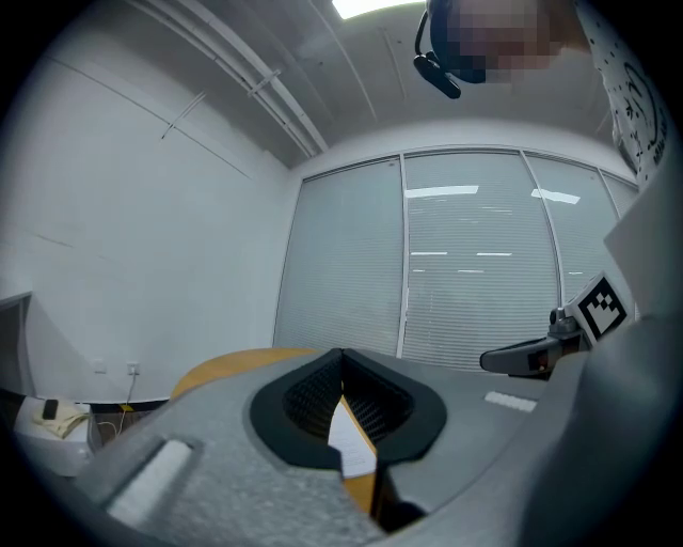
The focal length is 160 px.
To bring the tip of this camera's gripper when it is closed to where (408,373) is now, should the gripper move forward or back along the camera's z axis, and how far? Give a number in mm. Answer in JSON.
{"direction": "back", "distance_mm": 40}

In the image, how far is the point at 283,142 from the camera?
181.2cm

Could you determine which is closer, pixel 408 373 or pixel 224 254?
pixel 408 373

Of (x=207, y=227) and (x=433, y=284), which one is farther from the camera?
(x=207, y=227)

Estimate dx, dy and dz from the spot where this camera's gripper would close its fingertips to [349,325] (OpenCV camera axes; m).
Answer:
(0.061, 0.333, 1.015)

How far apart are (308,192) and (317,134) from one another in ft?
2.368

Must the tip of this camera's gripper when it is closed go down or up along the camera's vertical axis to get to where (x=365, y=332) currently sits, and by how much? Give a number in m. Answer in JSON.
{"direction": "down", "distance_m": 0.369}

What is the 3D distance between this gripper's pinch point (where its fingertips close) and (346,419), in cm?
44.4

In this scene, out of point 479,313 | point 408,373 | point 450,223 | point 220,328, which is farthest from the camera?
point 220,328

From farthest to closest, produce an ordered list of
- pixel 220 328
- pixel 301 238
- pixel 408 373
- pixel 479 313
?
pixel 301 238 → pixel 220 328 → pixel 479 313 → pixel 408 373

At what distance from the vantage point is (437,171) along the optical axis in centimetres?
109.5

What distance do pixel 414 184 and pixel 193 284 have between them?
192.8 cm

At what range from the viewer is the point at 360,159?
1442 millimetres

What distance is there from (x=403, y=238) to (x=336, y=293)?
0.642 meters

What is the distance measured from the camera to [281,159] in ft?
5.893

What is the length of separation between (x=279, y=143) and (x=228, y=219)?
1348 millimetres

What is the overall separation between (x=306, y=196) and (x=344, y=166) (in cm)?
51.5

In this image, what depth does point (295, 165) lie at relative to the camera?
1931 mm

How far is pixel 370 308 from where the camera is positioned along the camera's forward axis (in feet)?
3.577

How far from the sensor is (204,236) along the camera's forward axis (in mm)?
1070

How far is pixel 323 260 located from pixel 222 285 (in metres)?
0.905

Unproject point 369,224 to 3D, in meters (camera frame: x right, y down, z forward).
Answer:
(0.239, -0.375, 1.251)

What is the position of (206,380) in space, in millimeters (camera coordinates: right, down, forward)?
(-449, 369, 387)

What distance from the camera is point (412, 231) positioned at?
42.70 inches

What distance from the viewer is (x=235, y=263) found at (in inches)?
51.55

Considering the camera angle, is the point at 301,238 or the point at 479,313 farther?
the point at 301,238

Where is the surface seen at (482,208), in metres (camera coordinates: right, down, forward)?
(1.023, -0.450, 0.887)
